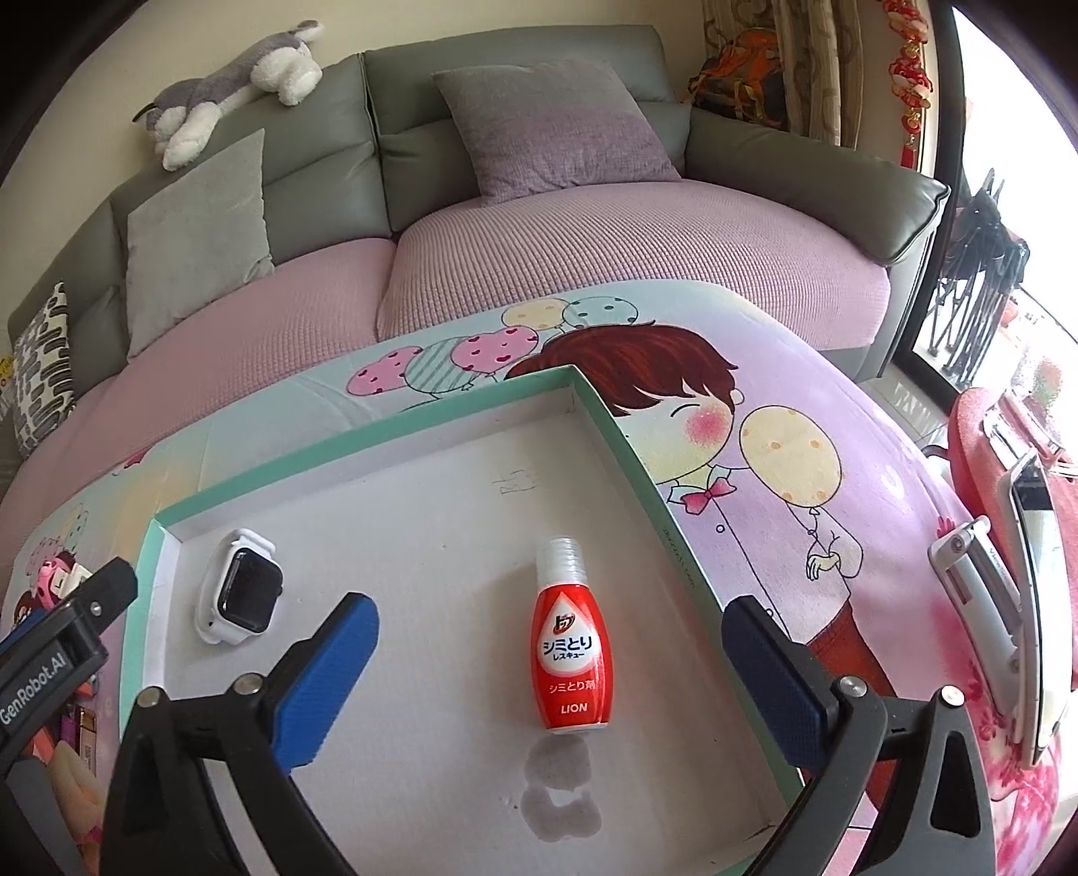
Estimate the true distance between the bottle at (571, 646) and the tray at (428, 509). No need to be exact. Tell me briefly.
I get 10 cm.
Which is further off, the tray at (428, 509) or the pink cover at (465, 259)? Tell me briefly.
The pink cover is the more distant one.
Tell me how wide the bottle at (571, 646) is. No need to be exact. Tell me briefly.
Probably around 3 cm.
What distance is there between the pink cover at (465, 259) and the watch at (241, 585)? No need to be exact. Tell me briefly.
Looks like 41 cm.
